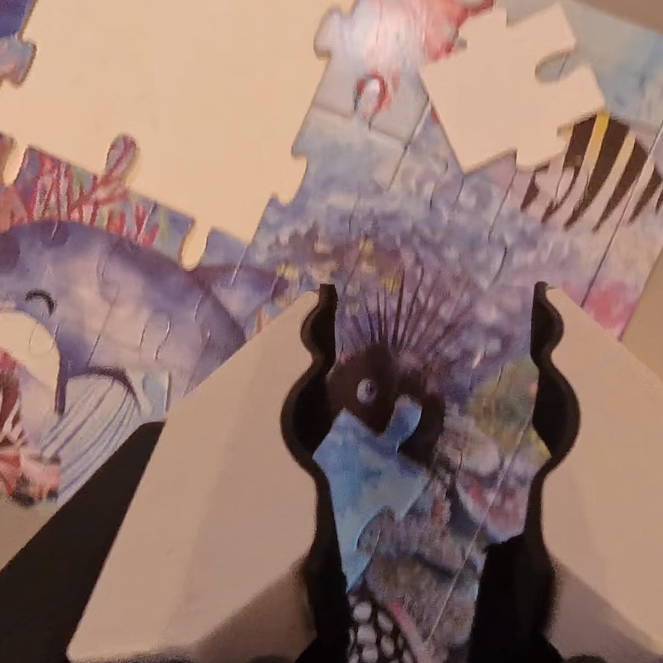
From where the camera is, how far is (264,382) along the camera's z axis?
0.102 metres

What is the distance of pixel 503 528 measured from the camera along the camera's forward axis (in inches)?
6.90

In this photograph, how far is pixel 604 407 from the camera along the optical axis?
0.088 m

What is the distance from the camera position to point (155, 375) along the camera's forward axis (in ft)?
0.680

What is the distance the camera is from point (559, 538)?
0.227ft

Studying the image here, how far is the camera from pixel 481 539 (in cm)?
17.7

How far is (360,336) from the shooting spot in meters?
0.190

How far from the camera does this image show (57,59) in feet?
0.731

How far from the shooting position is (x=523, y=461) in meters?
0.175
